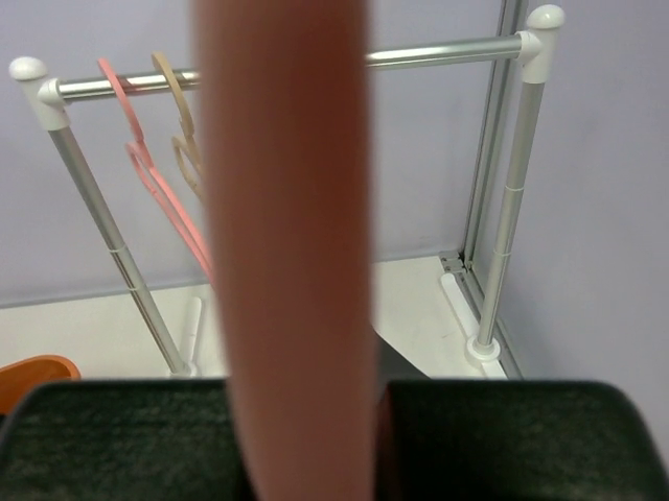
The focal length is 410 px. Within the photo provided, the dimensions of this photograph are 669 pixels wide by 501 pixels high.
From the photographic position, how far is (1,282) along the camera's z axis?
87.4 cm

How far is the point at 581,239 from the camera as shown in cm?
51.9

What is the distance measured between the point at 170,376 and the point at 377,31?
0.662 meters

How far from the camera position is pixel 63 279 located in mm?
884

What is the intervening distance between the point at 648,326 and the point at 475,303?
400 millimetres

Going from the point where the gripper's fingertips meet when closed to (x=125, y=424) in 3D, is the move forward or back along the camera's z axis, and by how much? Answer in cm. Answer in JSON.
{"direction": "back", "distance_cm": 11.8}

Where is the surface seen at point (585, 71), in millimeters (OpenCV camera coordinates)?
(287, -213, 469)

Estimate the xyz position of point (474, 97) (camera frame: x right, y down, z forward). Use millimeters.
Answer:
(227, -264, 682)

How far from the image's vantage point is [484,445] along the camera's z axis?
0.029m

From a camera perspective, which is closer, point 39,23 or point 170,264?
point 39,23

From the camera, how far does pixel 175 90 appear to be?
0.364m

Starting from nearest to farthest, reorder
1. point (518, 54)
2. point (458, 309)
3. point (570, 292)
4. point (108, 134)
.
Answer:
point (518, 54) < point (570, 292) < point (108, 134) < point (458, 309)

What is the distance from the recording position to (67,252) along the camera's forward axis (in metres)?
0.835

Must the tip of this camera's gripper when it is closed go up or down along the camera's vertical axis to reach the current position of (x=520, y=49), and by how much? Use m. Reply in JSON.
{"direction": "up", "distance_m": 0.202}

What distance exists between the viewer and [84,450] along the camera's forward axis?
30 millimetres

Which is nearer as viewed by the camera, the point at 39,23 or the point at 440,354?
the point at 39,23

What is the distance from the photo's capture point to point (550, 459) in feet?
0.094

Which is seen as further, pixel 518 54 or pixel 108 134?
pixel 108 134

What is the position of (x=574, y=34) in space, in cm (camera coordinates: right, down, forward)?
(27.9, -26.1, 47.8)

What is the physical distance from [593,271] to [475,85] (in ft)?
1.159

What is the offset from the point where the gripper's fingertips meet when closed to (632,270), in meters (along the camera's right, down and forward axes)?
(0.320, -0.002, 0.289)

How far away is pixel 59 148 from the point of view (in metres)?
0.411

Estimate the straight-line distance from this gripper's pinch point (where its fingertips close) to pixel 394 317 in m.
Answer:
0.669

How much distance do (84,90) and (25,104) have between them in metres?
0.372

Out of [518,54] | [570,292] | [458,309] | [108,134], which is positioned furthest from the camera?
[458,309]

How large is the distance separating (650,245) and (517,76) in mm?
334

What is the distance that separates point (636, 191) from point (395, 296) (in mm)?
487
